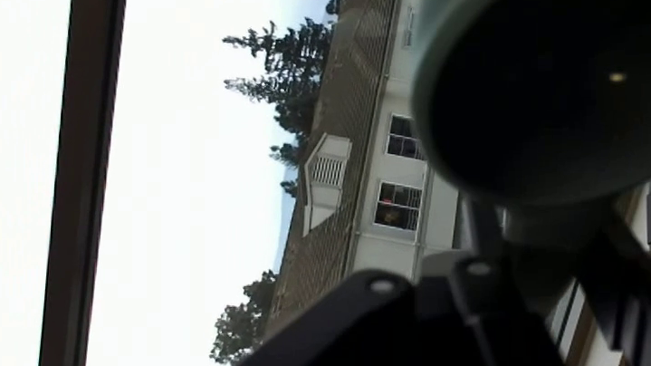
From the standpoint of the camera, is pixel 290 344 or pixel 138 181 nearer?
pixel 290 344

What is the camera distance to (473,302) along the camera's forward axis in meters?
0.112

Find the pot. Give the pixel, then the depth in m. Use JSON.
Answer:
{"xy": [598, 60], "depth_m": 0.117}

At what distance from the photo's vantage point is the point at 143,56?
1009mm

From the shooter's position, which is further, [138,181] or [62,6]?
[138,181]

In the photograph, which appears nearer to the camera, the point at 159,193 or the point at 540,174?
the point at 540,174

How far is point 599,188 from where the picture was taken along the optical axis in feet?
0.397

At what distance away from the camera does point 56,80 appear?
95.7cm

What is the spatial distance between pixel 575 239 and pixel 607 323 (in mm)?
19

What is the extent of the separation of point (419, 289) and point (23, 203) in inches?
38.65

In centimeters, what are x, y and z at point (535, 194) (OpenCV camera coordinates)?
(4.0, 0.2, 12.4)

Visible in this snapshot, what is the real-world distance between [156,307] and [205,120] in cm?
31.8

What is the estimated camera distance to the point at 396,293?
0.115 metres

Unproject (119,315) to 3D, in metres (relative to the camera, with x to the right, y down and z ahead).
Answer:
(-0.324, 0.211, 1.122)

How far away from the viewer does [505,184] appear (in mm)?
124

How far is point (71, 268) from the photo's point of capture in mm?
1008

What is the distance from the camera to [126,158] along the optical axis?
1.048 meters
